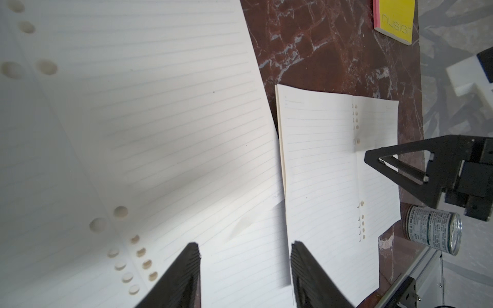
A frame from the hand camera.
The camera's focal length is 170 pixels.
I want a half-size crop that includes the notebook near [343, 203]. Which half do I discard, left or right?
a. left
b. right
a. left
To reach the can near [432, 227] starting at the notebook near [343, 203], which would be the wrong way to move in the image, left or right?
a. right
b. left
b. left
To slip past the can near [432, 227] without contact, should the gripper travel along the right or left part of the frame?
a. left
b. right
a. left
